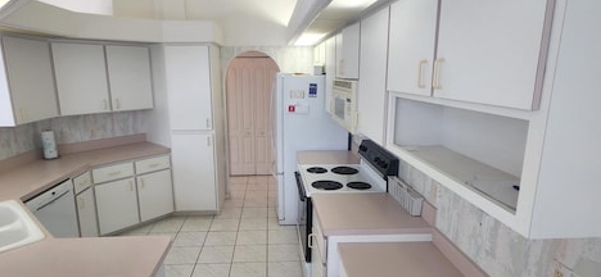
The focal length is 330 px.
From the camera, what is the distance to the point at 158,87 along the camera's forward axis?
3.70 meters

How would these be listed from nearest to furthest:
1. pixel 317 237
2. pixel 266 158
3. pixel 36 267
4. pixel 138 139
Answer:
pixel 36 267 < pixel 317 237 < pixel 138 139 < pixel 266 158

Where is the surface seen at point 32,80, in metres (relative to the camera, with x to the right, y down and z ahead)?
(-2.41, -0.52, 2.78)

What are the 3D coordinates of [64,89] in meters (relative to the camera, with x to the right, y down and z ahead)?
(-2.36, -0.49, 3.12)

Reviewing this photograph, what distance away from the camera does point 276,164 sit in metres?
3.69

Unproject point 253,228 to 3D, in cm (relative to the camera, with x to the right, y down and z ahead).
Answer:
(-55, 104, 371)

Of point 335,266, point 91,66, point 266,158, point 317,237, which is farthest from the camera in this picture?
point 266,158

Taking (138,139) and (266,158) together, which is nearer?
(138,139)

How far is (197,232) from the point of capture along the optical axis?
11.7 feet

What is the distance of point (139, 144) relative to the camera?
394cm

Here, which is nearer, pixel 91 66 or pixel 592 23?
pixel 592 23

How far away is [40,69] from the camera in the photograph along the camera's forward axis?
288 cm

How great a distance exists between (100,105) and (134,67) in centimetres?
56

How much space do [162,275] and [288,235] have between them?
83.8 inches

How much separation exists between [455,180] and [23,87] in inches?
131

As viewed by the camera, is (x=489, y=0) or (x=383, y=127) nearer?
(x=489, y=0)

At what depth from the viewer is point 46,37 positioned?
2.96 m

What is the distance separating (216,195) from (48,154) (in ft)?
5.96

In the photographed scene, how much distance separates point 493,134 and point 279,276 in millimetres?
2139

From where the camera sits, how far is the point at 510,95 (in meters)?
0.82

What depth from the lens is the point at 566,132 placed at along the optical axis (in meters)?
0.76

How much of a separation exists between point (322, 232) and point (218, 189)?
2483 millimetres

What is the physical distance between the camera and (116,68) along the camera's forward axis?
3435 mm
